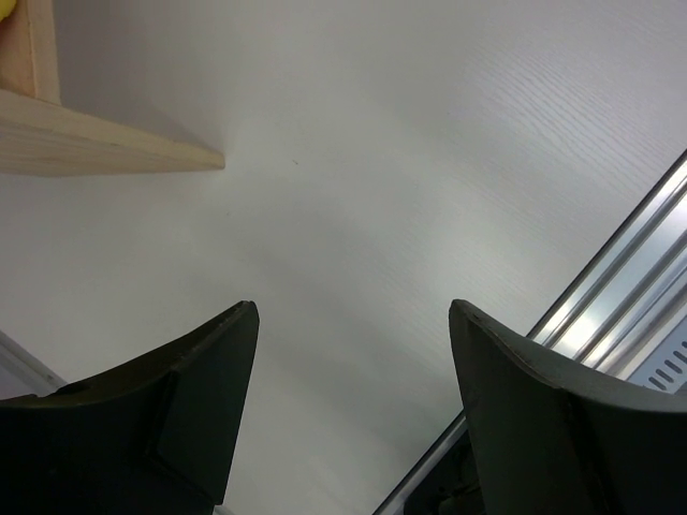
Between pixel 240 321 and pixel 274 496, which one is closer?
pixel 240 321

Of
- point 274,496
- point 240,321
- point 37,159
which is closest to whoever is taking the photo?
point 240,321

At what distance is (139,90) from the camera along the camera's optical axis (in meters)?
0.415

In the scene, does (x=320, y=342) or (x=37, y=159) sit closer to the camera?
(x=37, y=159)

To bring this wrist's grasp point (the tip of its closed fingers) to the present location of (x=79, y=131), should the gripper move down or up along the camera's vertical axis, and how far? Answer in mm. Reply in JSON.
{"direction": "up", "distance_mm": 89}

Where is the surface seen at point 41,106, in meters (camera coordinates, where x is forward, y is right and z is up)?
(0.203, -0.151, 0.074)

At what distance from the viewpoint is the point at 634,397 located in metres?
0.065

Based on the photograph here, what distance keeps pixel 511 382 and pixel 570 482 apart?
0.024 m

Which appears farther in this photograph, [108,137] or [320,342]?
[320,342]

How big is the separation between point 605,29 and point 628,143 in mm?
98

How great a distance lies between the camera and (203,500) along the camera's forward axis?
9.8 centimetres

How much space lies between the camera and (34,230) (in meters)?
0.448

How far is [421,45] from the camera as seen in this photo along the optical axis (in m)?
0.374

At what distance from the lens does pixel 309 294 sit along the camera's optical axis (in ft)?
1.363

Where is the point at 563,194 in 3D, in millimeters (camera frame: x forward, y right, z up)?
(373, 191, 57)

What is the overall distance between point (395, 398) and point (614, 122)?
32.1cm

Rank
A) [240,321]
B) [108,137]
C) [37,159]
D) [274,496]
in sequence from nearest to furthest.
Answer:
1. [240,321]
2. [108,137]
3. [37,159]
4. [274,496]

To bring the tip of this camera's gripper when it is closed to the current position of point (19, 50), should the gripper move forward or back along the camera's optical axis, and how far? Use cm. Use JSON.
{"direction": "forward", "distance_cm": 5.0}

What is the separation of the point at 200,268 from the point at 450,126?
0.281 metres

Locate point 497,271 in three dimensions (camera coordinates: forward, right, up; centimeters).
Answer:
(38.8, 13.8, -1.3)

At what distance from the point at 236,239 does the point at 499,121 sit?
272 mm

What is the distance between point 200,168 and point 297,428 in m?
0.279

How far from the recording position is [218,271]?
0.426m

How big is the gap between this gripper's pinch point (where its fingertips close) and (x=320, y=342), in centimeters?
28.0

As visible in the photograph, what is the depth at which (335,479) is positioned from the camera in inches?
17.14

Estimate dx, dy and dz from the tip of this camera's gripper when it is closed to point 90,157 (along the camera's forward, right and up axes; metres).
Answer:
(0.146, -0.185, 0.091)

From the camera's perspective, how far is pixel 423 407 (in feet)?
1.356
